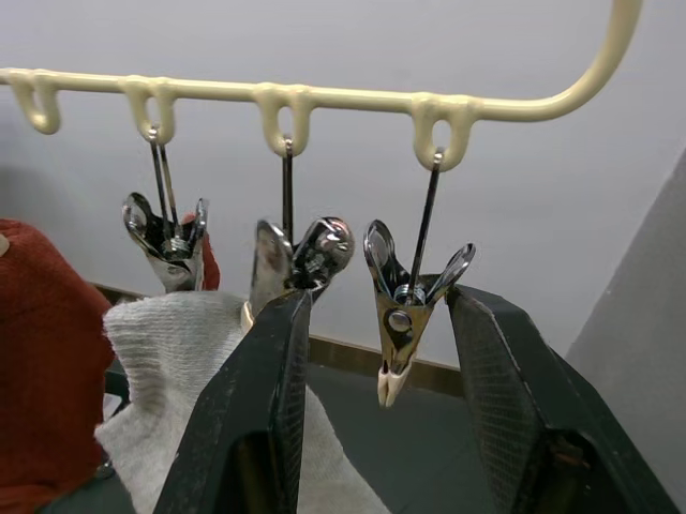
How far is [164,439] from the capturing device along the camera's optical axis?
141mm

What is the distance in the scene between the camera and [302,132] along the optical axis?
0.495ft

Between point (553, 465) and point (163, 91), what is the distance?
0.18m

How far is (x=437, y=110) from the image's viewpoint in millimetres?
133

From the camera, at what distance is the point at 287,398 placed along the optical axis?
0.226ft

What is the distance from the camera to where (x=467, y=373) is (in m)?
0.09

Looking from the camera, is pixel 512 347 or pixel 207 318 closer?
pixel 512 347

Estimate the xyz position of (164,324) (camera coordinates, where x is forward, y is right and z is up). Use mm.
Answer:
(135, -58, -22)

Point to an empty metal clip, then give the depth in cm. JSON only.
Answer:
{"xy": [396, 354], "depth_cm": 14.6}

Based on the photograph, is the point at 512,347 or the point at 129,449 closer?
the point at 512,347

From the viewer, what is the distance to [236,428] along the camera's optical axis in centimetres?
6.1

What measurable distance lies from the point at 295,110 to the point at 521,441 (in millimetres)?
126

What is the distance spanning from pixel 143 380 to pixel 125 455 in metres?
0.03

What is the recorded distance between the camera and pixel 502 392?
0.07 meters

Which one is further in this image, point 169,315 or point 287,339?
point 169,315

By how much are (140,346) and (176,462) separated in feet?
0.29

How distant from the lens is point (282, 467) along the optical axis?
0.06 metres

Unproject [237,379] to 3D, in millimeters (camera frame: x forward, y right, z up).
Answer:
(70, -18, -20)
